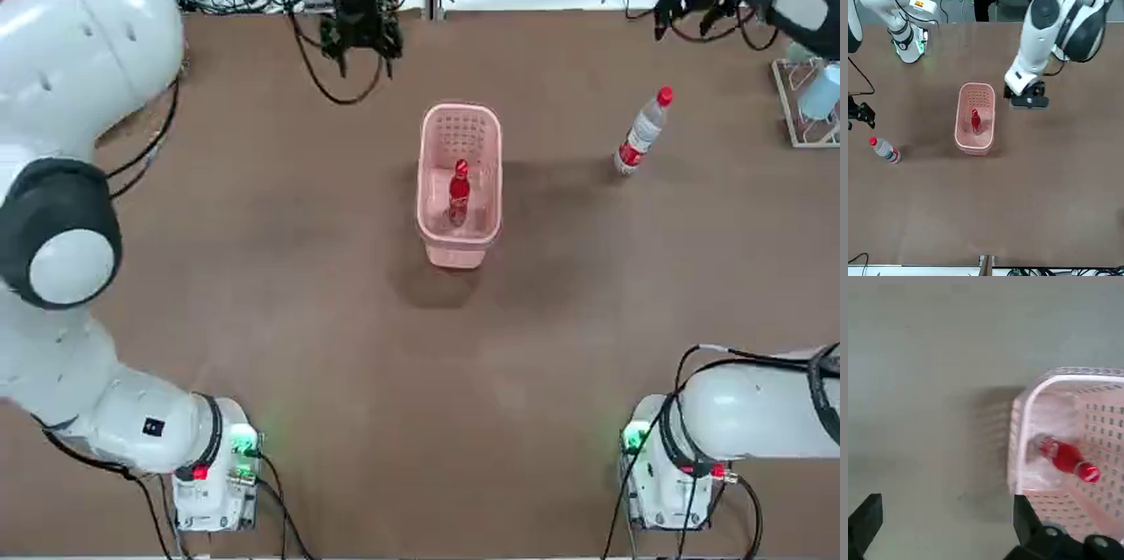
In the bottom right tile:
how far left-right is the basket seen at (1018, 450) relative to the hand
right by 9.2 centimetres
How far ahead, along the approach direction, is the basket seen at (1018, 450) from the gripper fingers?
18.7 centimetres
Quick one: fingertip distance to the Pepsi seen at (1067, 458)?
28.2 centimetres
